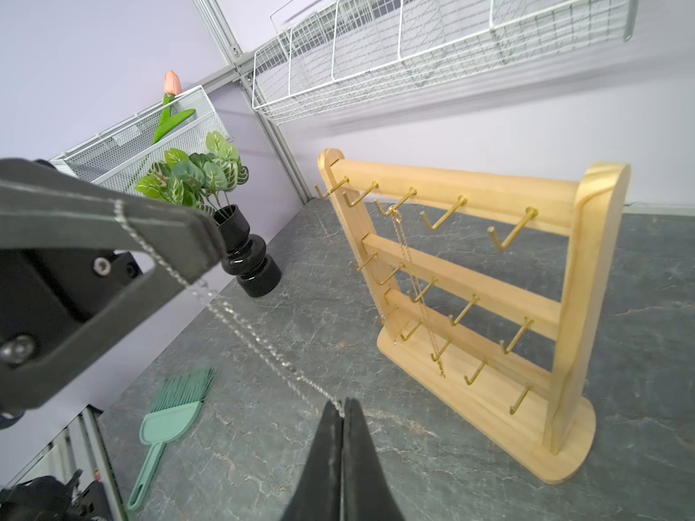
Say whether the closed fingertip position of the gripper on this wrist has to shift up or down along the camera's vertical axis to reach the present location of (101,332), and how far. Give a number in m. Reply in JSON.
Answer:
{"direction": "up", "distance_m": 0.028}

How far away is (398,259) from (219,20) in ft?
2.366

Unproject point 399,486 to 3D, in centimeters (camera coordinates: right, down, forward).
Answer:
(5.5, 22.5, 32.0)

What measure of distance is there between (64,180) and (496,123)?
583mm

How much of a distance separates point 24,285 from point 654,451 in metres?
0.441

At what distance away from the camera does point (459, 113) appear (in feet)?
1.746

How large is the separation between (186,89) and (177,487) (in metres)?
0.717

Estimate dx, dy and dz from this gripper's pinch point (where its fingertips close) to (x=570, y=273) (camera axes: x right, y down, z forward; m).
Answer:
(0.117, -0.042, 0.059)

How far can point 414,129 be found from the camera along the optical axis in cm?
60.1

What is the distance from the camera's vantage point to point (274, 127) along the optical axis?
816 mm

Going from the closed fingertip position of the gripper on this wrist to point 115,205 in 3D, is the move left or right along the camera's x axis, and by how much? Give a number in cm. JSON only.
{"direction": "left", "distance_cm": 5.8}

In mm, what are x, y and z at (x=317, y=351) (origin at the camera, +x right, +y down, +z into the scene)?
(-50, 139, 487)

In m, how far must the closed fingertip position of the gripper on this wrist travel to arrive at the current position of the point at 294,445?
0.352

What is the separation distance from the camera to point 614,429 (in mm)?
292

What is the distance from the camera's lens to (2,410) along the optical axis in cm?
8.4

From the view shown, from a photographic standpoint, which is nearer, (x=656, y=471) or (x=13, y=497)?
(x=656, y=471)

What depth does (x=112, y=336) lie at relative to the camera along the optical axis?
0.088 metres

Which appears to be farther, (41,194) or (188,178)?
(188,178)

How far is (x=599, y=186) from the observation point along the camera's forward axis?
125mm

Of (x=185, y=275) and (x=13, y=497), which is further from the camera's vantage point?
(x=13, y=497)

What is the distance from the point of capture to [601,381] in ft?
1.055

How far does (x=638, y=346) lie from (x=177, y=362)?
728 millimetres

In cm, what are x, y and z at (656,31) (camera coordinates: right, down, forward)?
(36.7, -25.5, 35.3)

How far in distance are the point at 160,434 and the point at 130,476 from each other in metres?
0.060

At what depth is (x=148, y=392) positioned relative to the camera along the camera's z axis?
22.30 inches

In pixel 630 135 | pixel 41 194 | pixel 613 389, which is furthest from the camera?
pixel 630 135

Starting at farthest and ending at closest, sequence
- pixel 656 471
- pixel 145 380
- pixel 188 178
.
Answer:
pixel 145 380 > pixel 188 178 > pixel 656 471
